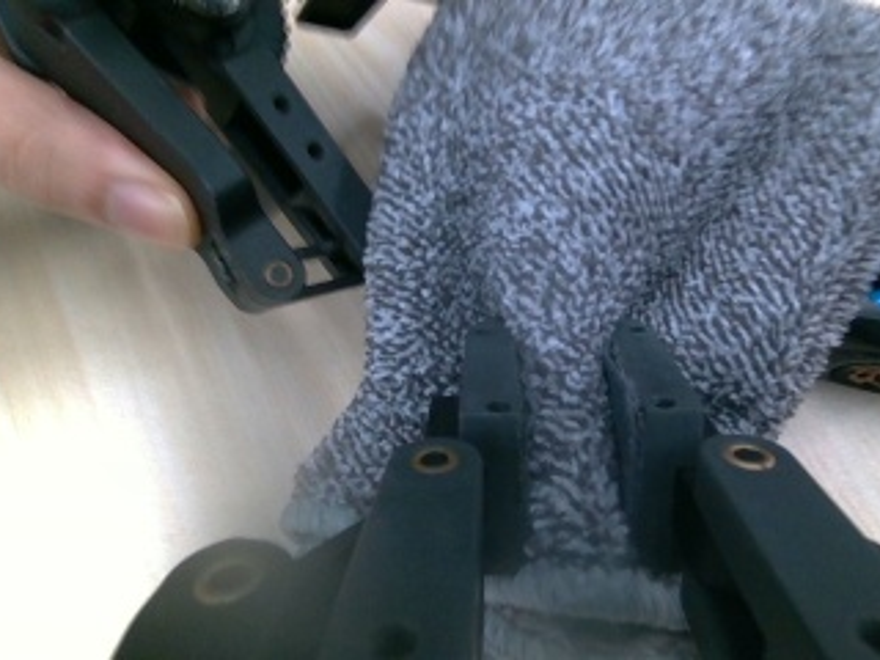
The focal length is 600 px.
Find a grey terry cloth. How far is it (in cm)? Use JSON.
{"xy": [658, 155], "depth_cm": 10.6}
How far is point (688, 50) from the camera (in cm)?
9.6
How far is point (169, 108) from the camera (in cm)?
9.8
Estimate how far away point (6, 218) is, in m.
0.187
